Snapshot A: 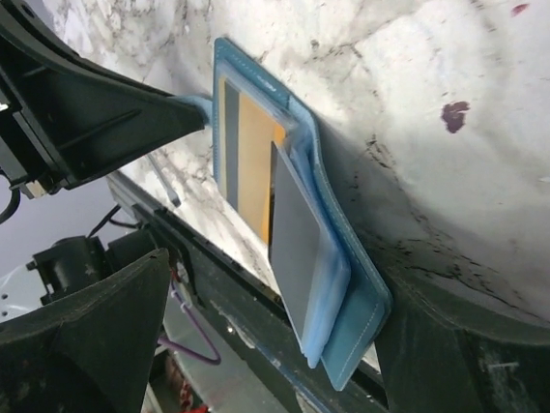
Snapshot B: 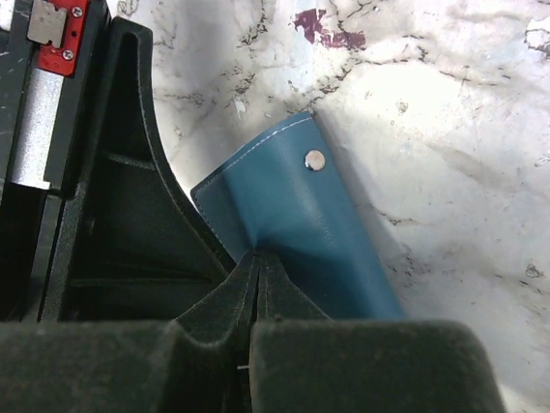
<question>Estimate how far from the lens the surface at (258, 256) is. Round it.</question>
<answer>Maybe 14 cm.</answer>
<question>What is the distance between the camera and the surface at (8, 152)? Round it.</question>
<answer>Around 9 cm.</answer>
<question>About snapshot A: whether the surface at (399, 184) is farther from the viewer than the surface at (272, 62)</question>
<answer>nope</answer>
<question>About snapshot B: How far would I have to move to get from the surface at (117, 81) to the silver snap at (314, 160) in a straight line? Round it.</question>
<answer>Estimated: 6 cm.</answer>
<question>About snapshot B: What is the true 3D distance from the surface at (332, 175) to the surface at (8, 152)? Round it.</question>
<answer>Best guess: 9 cm.</answer>
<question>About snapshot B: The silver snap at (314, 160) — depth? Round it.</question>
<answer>12 cm or so.</answer>
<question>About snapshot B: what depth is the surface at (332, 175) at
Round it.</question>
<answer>Roughly 12 cm.</answer>
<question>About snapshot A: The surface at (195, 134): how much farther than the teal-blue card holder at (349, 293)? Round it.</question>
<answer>Estimated 14 cm.</answer>
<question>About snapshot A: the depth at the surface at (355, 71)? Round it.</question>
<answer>The depth is 13 cm.</answer>
